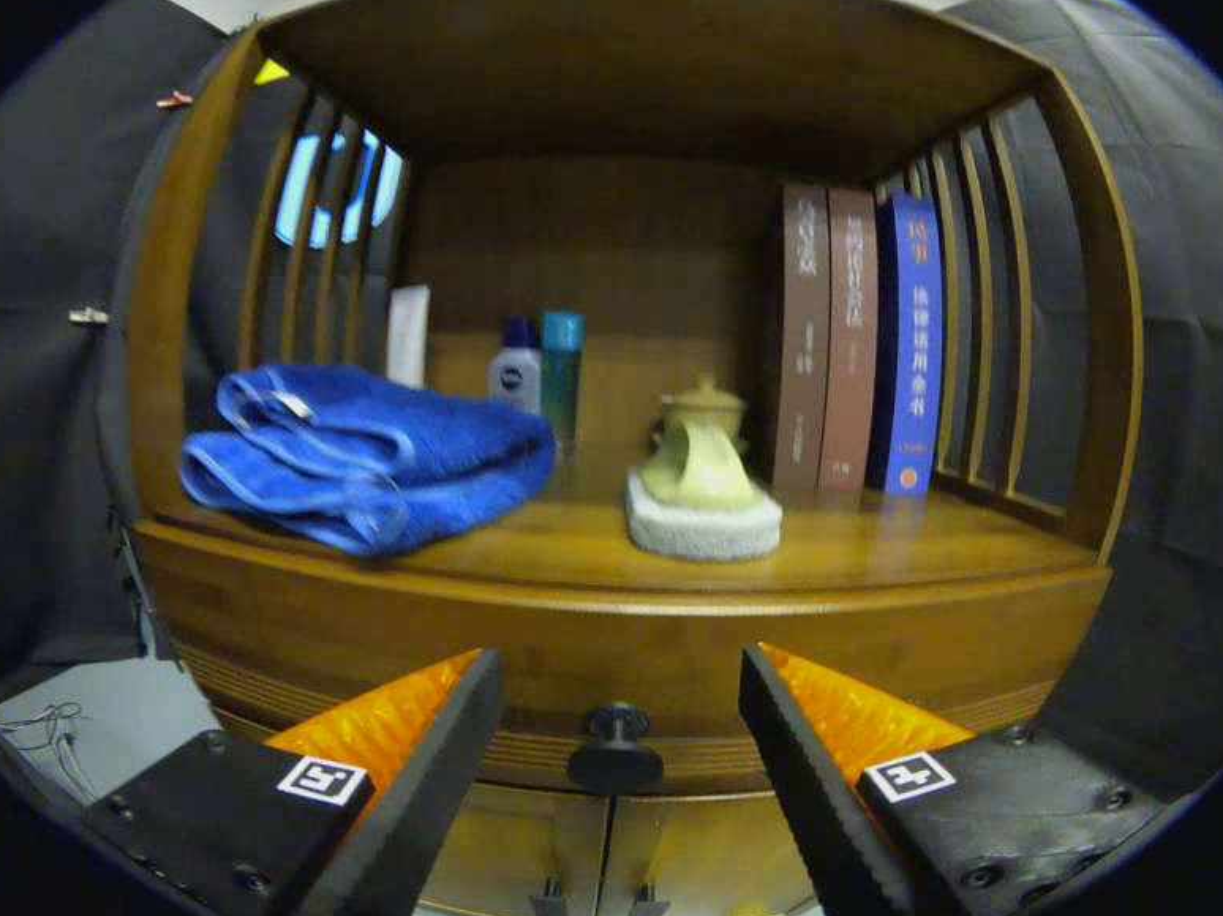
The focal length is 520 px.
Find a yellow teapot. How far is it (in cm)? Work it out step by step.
Pixel: (703, 403)
Edge pixels: (665, 396), (743, 416)
Apparent span = √((743 − 665)² + (416 − 396)²) = 81 px
Actual span ≈ 7.2 cm
Depth = focal length × actual span ÷ apparent span = 520 × 7.2 ÷ 81 = 46.2 cm
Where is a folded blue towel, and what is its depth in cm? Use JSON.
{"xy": [367, 452], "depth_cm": 22.7}
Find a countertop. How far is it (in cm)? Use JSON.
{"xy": [833, 547], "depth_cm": 24.3}
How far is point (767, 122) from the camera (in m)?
0.380
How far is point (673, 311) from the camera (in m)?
0.520
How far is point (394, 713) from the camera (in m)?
0.098
